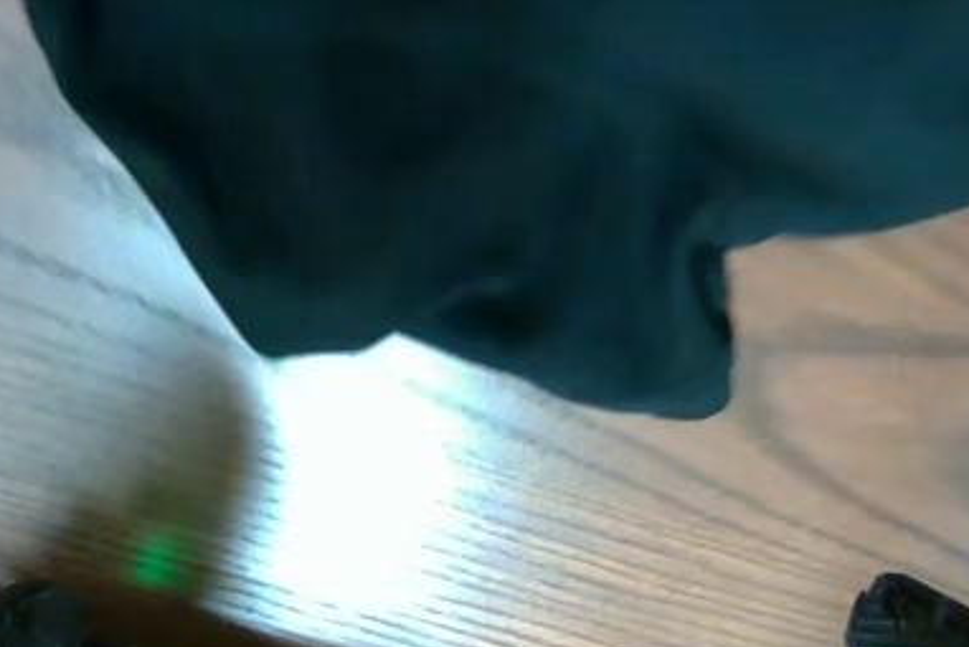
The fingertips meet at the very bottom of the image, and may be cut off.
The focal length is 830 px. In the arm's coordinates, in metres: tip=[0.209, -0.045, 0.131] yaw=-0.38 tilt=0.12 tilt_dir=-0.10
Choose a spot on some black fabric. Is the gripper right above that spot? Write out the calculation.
Black fabric: at (465, 90)
Where the gripper would land: (412, 263)
Offset right in the image ~ 0.014 m
Offset up in the image ~ 0.040 m
Image right, in the arm's axes = (cos(yaw), sin(yaw)) = (cos(-0.38), sin(-0.38)) = (0.929, -0.371)
Image up, in the arm's axes = (-sin(yaw), cos(yaw)) = (0.371, 0.929)
Move = offset right * image right + offset up * image up = 0.014 * (0.929, -0.371) + 0.040 * (0.371, 0.929) = (0.028, 0.032) m
Target = tip + move = (0.209, -0.045) + (0.028, 0.032) = (0.237, -0.013) m
Distance to move = sqrt(0.028**2 + 0.032**2) = 0.043 m
Lined up (within 0.02 m)? 0.043 >= 0.02, so no
